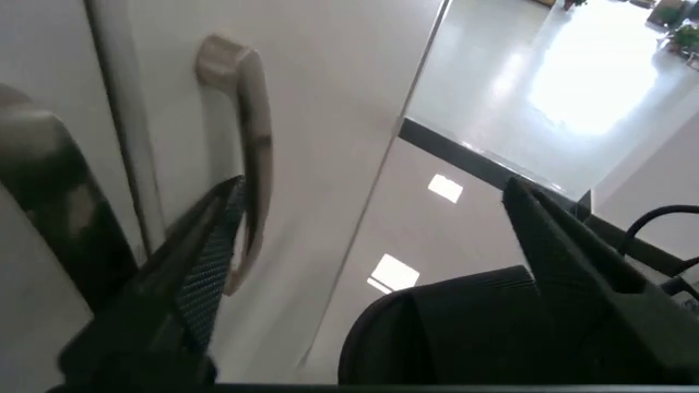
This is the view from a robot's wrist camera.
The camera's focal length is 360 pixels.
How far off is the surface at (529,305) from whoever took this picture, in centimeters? Approximately 21.8 cm.
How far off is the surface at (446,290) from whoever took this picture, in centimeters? Approximately 23.4 cm.
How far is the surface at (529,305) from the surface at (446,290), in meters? Approximately 0.050 m.
